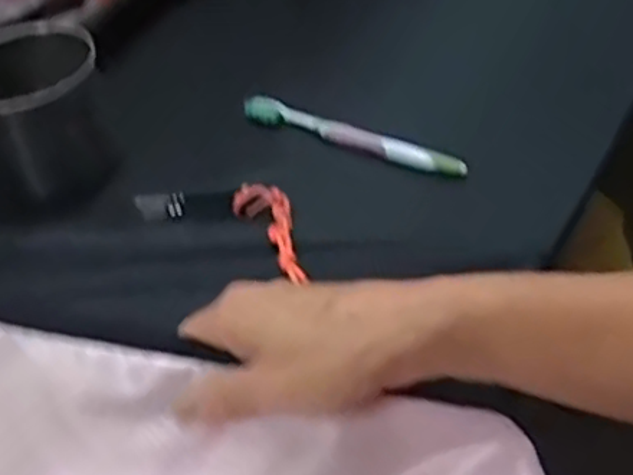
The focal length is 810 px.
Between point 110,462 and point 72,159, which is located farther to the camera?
point 72,159

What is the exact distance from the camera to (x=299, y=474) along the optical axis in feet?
1.21

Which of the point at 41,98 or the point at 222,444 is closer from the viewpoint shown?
the point at 222,444

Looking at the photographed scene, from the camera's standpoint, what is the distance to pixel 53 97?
1.861 ft

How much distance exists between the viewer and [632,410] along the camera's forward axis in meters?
0.34

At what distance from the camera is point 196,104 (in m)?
1.09

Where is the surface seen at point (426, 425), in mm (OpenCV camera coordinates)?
(50, 85, 366)

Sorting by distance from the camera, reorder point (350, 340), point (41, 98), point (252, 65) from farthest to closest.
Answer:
point (252, 65) → point (41, 98) → point (350, 340)

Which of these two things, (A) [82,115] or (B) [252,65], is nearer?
(A) [82,115]

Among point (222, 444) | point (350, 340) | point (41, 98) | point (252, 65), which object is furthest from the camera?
point (252, 65)

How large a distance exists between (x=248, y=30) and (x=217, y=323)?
0.73m

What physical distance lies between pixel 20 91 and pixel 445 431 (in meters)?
0.41

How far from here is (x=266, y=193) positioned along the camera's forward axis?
22.63 inches

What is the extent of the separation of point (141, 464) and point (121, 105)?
2.533 ft

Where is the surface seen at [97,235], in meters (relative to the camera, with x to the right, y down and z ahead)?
(-0.156, -0.002, 0.577)

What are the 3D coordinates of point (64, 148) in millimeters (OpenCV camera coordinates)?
(-181, -63, 583)

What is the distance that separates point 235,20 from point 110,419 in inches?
29.06

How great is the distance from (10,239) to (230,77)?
1.796 ft

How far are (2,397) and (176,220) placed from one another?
0.22 metres

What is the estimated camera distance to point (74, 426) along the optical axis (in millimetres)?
388

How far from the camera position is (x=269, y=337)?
340mm

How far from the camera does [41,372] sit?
1.300 ft

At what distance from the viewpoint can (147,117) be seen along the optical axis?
109.2 centimetres
